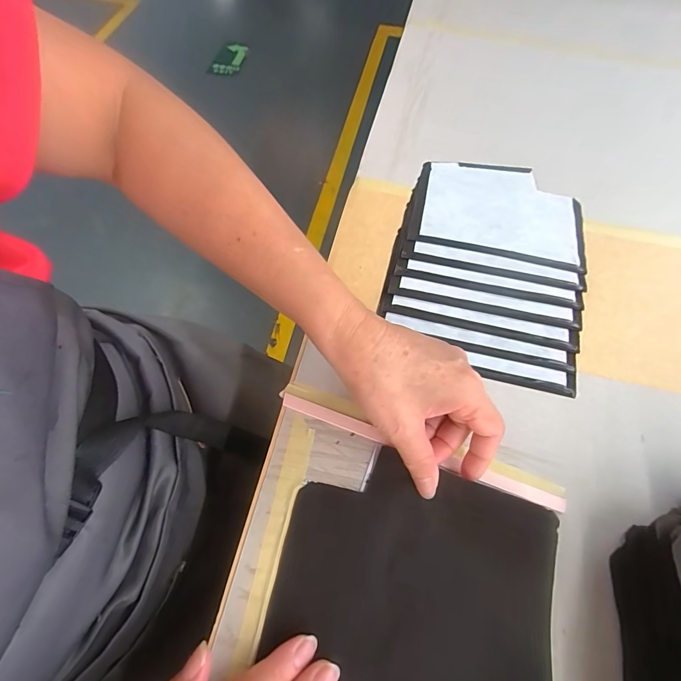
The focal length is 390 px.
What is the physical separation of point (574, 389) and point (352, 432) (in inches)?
7.21

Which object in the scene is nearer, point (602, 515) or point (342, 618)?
point (342, 618)

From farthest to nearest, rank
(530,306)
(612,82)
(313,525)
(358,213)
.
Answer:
1. (612,82)
2. (358,213)
3. (530,306)
4. (313,525)

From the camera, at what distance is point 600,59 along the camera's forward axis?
53.5 cm

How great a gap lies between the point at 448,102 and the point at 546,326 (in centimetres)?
51.0

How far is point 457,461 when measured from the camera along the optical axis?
287 millimetres

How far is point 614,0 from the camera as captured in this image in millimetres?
570

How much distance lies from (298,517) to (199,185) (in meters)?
0.226

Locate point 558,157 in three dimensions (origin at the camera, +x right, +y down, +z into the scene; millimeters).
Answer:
(379, -318, 673)

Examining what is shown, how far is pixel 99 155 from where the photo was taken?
25.6 centimetres

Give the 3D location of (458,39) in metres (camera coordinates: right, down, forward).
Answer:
(0.179, -0.454, 0.590)

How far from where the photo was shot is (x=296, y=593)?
0.806 feet

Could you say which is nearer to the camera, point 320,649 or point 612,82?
point 320,649

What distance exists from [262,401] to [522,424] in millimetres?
250

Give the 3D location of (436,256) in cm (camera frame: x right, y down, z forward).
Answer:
(9.1, -7.9, 36.8)

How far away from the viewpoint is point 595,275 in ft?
1.193

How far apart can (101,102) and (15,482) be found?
0.214 m

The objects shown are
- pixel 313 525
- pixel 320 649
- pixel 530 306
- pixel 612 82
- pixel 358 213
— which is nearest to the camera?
pixel 320 649

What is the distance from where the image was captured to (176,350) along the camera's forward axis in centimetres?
40.2

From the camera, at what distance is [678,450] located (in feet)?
0.939

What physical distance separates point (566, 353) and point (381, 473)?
188mm

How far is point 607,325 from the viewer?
1.119ft

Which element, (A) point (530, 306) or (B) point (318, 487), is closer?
(B) point (318, 487)
